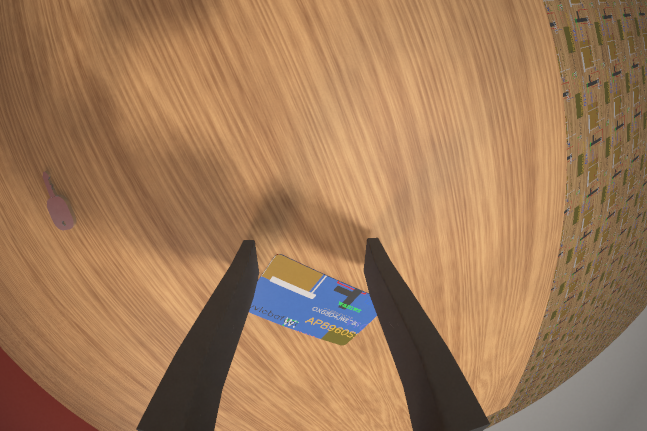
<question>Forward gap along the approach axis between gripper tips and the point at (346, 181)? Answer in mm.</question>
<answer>6 millimetres</answer>
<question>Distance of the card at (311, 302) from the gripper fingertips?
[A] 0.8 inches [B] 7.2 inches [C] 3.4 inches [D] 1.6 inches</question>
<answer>[D]</answer>
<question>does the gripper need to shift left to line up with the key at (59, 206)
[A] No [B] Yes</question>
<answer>[B]</answer>
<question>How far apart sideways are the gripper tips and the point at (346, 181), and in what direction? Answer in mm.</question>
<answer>Right 18 millimetres</answer>
